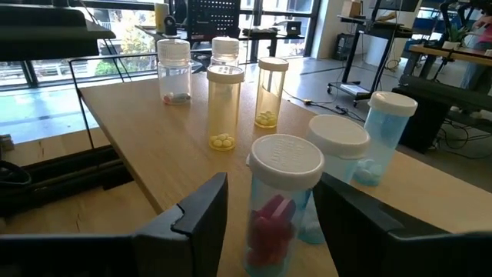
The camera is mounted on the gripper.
Question: How should I move, left or right, to get my gripper in line with the white cap @ x=337, y=135?
Answer: right

